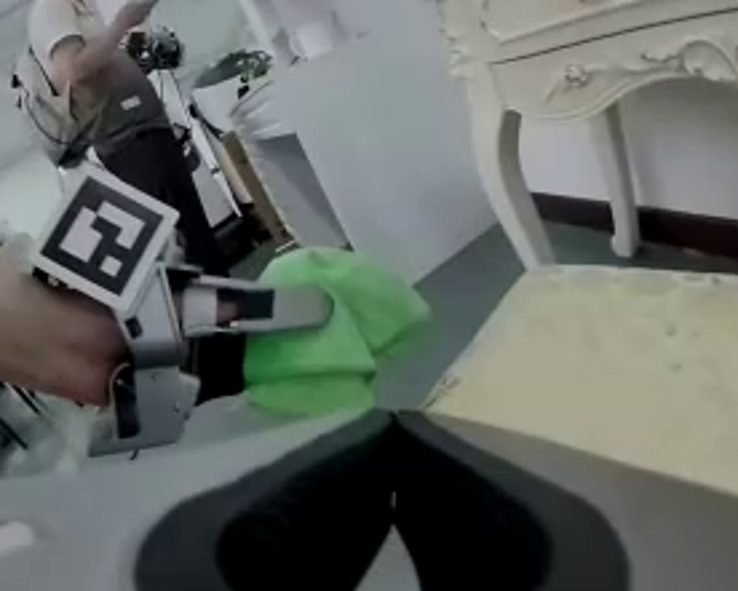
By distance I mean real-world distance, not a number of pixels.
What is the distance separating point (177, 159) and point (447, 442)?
1.470m

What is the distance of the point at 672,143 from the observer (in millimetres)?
726

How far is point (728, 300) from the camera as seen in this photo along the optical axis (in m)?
0.243

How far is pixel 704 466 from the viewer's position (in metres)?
0.179

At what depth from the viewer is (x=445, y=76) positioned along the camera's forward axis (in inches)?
45.36

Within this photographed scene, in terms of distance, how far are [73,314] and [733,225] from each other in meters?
1.110

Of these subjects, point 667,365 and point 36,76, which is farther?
point 36,76

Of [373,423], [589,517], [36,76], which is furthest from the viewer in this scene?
[36,76]

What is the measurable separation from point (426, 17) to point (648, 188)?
0.838 meters

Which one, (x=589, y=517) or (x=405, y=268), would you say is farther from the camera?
(x=405, y=268)

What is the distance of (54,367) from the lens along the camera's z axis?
0.660ft

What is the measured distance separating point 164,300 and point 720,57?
0.506m

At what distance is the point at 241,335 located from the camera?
28.1 centimetres

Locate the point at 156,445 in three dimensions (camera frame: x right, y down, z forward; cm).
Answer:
(-12.8, 9.4, 23.2)

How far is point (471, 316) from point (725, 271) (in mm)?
644

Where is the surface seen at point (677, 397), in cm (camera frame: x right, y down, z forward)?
(19.1, 7.2, 21.7)

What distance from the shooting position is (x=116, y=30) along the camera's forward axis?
0.948 m

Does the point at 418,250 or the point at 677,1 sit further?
the point at 418,250

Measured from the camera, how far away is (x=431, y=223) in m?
1.304

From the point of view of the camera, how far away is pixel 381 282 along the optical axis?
12.57 inches

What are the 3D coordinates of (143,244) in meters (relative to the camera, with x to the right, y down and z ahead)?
(-0.126, -0.025, 0.208)

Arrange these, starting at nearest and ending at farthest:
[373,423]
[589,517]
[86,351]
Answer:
[589,517] → [373,423] → [86,351]

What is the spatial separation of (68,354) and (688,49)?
0.563 meters
